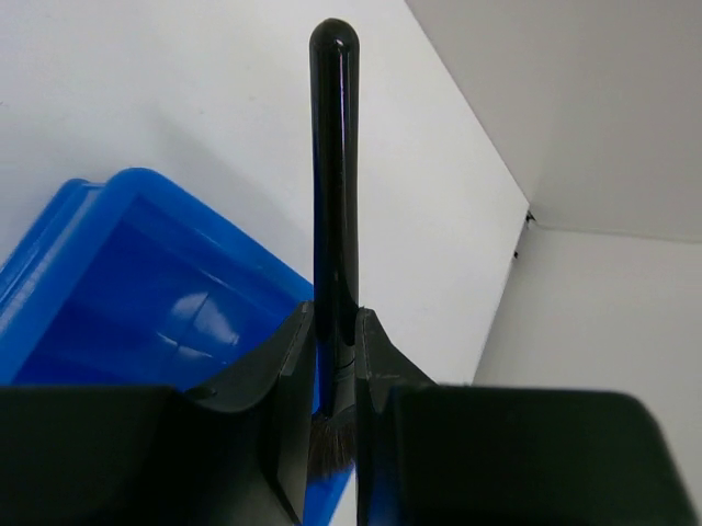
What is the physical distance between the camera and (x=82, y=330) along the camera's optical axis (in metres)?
0.213

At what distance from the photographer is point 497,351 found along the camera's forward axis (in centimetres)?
60.4

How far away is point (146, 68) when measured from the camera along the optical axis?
0.720 feet

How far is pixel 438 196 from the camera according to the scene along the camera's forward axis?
0.426 m

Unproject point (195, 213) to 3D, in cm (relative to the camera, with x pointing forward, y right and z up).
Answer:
(16.5, -6.0, 2.1)

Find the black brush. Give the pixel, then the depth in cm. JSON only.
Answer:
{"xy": [331, 164], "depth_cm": 10.8}

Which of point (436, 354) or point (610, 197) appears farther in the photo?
point (610, 197)

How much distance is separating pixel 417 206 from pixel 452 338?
171mm

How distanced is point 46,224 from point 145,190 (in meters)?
0.073

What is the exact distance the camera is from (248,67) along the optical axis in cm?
26.0

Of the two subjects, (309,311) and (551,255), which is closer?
(309,311)

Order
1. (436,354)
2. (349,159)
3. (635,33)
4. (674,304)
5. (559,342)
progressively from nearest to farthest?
(349,159)
(635,33)
(436,354)
(674,304)
(559,342)

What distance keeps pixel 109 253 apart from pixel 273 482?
0.186m

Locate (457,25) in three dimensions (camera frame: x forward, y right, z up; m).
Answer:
(0.368, 0.092, 0.208)

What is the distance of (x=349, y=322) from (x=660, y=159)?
16.96 inches

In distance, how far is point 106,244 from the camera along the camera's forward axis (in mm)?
215

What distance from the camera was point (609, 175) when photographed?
1.554ft

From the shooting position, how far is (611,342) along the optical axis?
1.746 feet
